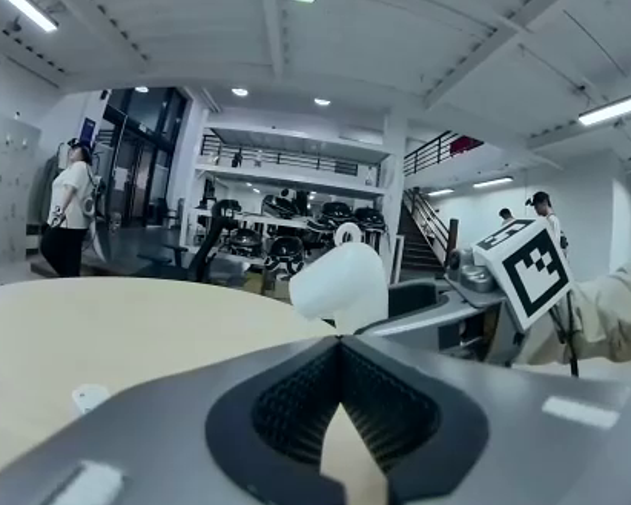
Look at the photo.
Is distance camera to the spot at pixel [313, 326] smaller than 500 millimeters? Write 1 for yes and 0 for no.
0
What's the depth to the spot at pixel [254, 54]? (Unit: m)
approx. 2.096 meters
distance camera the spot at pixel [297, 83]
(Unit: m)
approx. 2.362 meters
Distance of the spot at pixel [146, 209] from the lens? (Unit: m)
approx. 5.575 meters
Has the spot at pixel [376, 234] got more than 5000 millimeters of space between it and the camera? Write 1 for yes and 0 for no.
0
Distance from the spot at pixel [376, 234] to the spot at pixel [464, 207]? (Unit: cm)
approx. 456.1 centimeters
